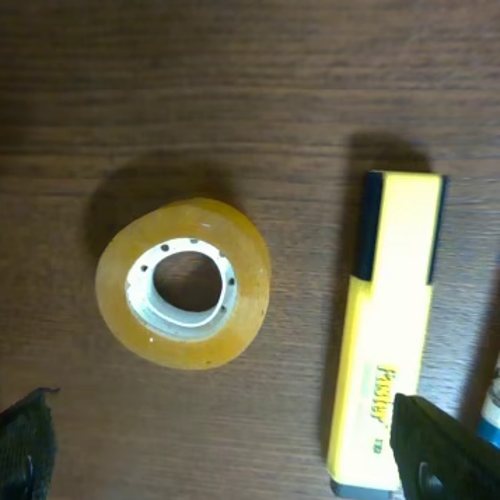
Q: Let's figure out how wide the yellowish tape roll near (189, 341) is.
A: approximately 56 mm
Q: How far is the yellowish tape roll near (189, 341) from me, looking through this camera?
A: approximately 149 mm
